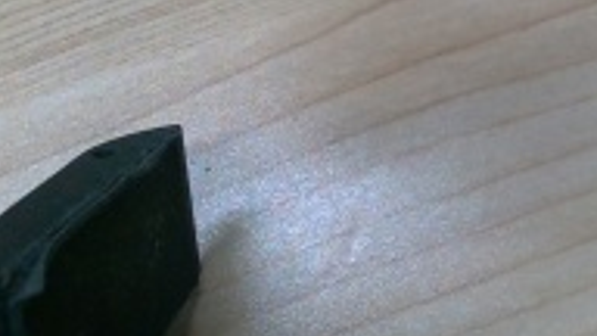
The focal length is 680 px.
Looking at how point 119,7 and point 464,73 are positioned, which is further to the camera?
point 119,7

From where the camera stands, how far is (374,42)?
0.155m

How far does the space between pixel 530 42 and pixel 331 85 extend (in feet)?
0.154

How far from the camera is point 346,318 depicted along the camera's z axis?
13.1 cm

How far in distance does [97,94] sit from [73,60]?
0.012 metres

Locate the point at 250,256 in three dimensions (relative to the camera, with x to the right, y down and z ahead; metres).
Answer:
(-0.009, 0.017, 0.140)

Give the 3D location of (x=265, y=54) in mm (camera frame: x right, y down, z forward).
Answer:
(-7, -26, 159)

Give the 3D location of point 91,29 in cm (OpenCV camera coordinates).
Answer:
(-4.8, -3.3, 17.0)

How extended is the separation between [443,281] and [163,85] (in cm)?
7.7

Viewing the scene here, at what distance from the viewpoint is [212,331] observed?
0.445 feet

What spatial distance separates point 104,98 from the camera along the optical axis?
0.162 metres

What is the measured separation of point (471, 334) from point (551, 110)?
5.1cm

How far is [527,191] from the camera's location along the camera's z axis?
134 mm

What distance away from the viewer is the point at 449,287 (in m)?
0.130

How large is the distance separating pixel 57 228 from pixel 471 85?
9.5 cm

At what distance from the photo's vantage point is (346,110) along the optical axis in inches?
5.88

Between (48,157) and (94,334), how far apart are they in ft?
0.260

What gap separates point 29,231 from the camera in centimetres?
8.2

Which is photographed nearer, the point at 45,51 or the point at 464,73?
the point at 464,73

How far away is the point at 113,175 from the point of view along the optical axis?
0.090m
